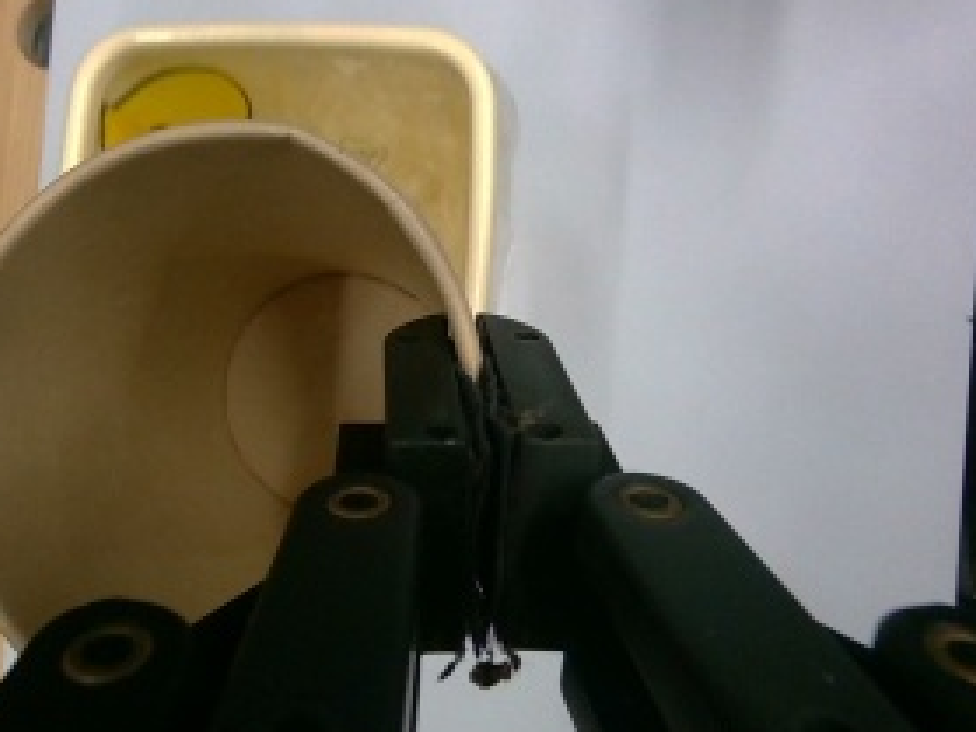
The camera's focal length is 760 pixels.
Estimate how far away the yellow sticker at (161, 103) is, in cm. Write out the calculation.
True size: about 5.5 cm
Edges: (104, 115), (241, 87)
Apparent size = sqrt((241 - 104)^2 + (115 - 87)^2) = 140 px
Depth = focal length * true size / apparent size = 760 * 5.5 / 140 = 29.9 cm
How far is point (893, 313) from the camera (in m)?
0.372
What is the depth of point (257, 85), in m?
0.308
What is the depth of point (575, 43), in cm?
40.0
